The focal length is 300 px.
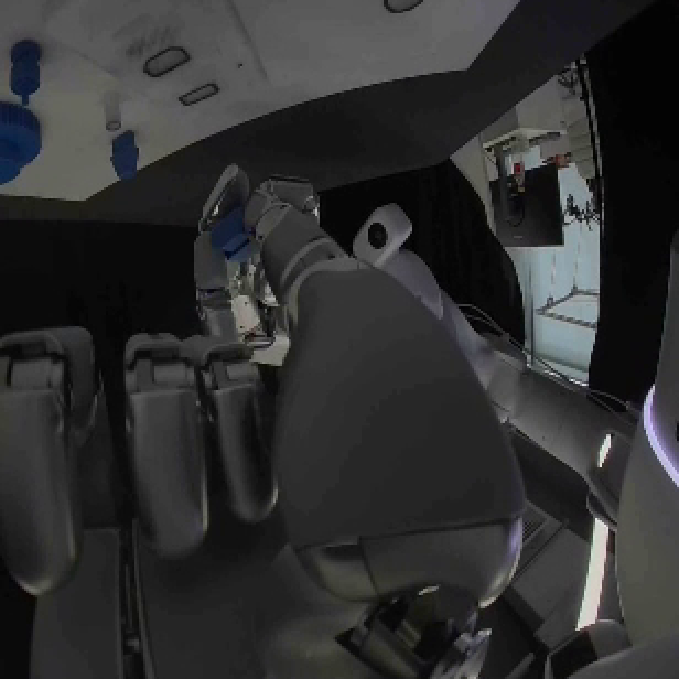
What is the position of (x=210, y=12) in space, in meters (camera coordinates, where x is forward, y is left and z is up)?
(0.085, 0.049, 0.111)

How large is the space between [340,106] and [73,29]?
226mm

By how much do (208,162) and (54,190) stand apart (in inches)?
6.55

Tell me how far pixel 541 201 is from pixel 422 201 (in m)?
0.72

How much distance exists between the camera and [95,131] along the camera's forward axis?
0.13 metres

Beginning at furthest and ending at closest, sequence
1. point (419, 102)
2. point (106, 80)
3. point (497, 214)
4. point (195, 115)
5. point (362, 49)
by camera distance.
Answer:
point (497, 214), point (419, 102), point (195, 115), point (362, 49), point (106, 80)

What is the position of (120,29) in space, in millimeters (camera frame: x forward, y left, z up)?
(68, 82, 98)

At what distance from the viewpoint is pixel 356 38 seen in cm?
13.3

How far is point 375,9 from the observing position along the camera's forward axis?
0.11 meters

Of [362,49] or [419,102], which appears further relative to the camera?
[419,102]

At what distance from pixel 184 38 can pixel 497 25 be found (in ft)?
0.61

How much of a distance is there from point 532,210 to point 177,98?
1.75 m

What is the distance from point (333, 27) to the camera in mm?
119

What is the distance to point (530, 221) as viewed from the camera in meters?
1.41

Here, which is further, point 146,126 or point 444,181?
point 444,181

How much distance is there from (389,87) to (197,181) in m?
0.26

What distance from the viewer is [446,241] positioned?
1.29m

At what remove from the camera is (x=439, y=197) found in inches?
49.94

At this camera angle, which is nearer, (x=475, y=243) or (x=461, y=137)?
(x=461, y=137)

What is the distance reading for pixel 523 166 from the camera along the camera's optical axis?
4.328 ft

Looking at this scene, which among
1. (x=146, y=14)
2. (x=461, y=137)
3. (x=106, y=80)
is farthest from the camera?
(x=461, y=137)

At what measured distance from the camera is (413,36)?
0.14 m

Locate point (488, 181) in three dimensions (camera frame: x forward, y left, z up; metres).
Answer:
(1.442, -0.839, 0.659)
